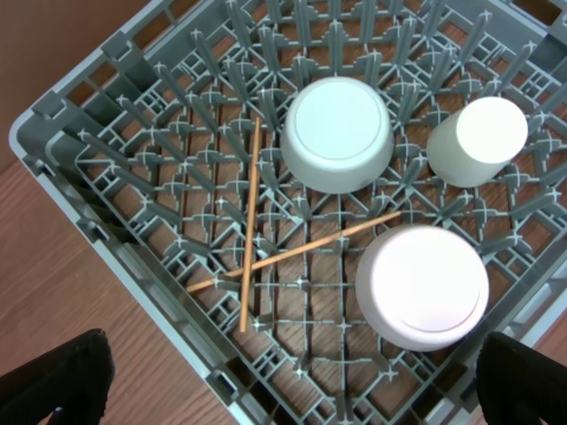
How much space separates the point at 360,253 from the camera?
41.5 centimetres

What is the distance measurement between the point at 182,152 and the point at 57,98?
13.9 centimetres

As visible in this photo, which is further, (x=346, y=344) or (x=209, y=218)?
(x=209, y=218)

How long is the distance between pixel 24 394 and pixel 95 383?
0.024 meters

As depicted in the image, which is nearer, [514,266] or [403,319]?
[403,319]

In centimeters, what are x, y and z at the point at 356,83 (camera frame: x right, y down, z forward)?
(7.0, -12.4, 36.3)

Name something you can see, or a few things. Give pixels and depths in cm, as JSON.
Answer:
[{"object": "dish rack", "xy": [97, 143], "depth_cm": 41.0}]

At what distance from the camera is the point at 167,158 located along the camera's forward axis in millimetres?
466

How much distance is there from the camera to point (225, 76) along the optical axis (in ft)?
1.579

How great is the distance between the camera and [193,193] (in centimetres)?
46.0

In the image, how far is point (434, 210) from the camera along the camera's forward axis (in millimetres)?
408

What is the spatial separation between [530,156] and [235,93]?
1.118 ft

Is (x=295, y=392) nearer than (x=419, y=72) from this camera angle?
Yes

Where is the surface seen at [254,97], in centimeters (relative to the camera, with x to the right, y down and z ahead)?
(-3.5, -14.0, 46.5)

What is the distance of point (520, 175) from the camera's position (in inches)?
15.82

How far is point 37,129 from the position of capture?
0.410 m

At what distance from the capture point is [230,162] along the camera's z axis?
0.459 m
